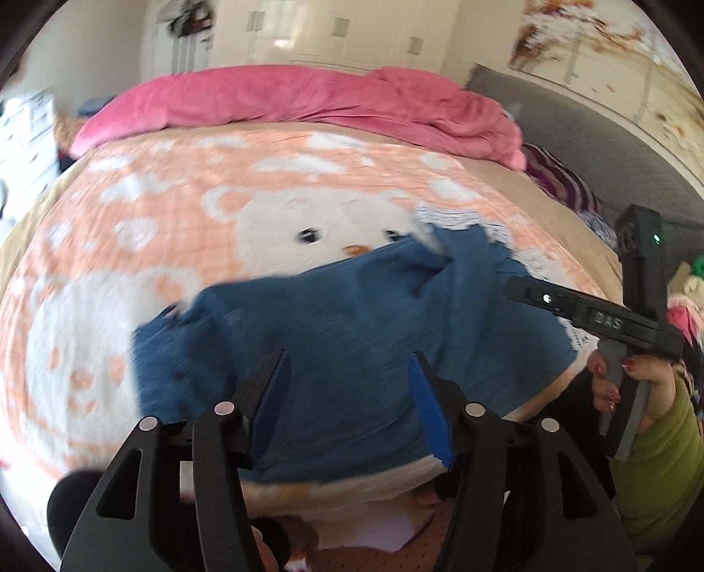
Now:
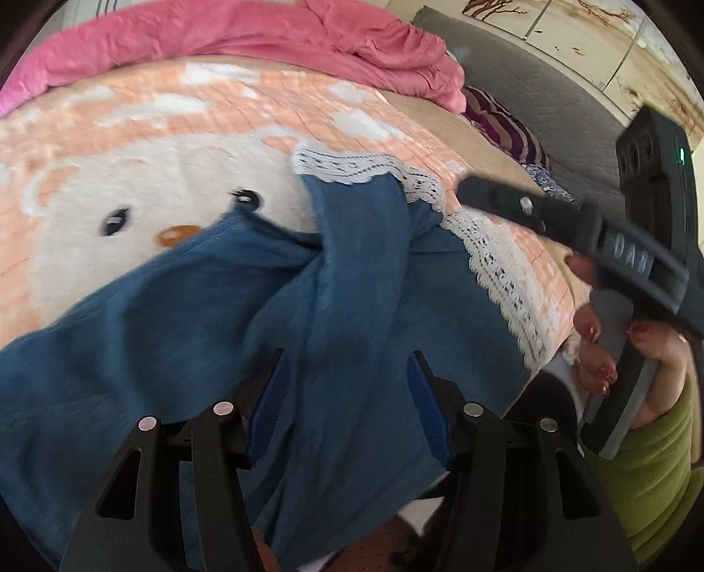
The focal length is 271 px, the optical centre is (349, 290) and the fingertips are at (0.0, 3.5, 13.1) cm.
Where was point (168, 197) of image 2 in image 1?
[342, 227]
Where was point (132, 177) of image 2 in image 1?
[307, 210]
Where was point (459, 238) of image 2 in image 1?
[523, 265]
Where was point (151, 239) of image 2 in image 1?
[341, 250]
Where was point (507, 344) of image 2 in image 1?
[563, 347]
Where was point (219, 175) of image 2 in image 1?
[371, 219]
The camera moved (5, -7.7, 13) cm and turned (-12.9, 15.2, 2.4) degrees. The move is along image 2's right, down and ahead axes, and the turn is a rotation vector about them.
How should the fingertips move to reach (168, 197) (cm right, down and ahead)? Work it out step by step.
In image 1: (342, 227)
Lens distortion: too large to triangulate
Estimated depth: about 18.0 cm
Right of the camera: about -15.1 cm
Down from the camera: about -7.7 cm
From the fingertips = (right, down, depth) - fingertips = (-15.1, -7.7, 18.0) - (0.0, 3.5, 13.1) = (-15.1, -11.2, 4.9) cm
Would closing now pinch that exact spot? no
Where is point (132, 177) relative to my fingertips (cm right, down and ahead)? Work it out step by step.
In image 1: (307, 210)
Lens distortion: too large to triangulate
Estimated depth: about 17.3 cm
Right of the camera: about -20.0 cm
Down from the camera: about -10.4 cm
From the fingertips = (right, down, depth) - fingertips = (-20.0, -10.4, 17.3) - (0.0, 3.5, 13.1) = (-20.0, -13.9, 4.2) cm
Would closing now pinch that exact spot? no
